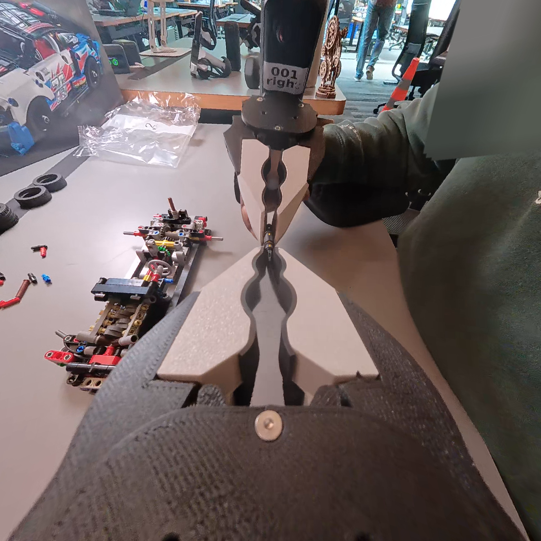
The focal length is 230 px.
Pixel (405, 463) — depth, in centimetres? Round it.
It's about 4 cm away.
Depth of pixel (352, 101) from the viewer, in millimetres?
Around 3025 mm.
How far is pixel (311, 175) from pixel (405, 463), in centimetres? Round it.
That's roughly 20 cm.
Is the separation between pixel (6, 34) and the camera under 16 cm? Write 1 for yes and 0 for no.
0
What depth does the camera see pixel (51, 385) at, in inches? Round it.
The depth is 8 in.
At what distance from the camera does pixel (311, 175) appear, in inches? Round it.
Somewhere near 8 in.
